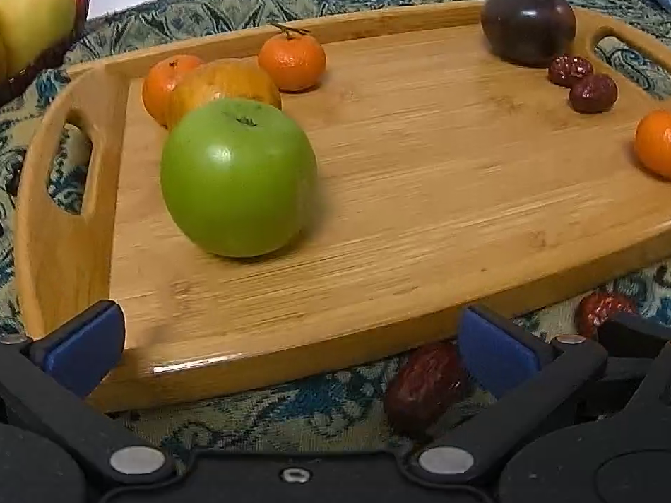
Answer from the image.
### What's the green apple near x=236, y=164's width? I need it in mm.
about 57 millimetres

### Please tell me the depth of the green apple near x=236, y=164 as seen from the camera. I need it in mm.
about 181 millimetres

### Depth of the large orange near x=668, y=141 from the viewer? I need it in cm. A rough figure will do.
about 21 centimetres

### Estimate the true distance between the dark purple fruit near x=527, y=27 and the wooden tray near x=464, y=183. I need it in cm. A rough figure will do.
about 14 centimetres

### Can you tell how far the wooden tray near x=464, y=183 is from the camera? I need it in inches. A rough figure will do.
about 9 inches

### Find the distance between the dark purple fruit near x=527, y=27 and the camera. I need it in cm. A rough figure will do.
about 30 centimetres

